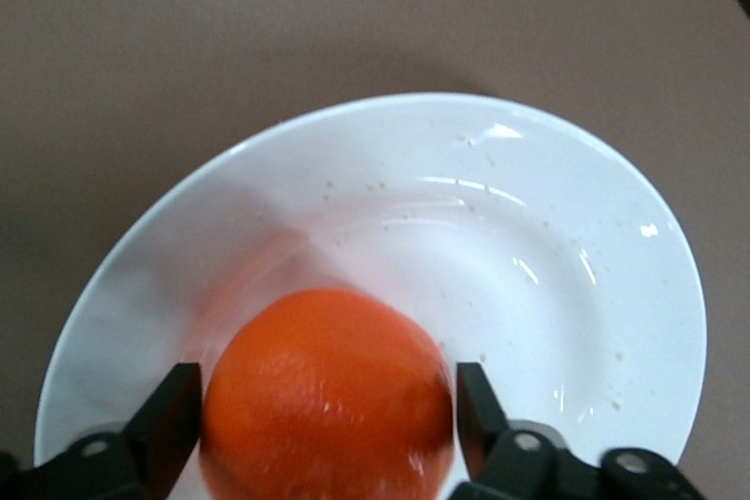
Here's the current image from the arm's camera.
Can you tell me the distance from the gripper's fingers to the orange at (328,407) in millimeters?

About 43 mm.

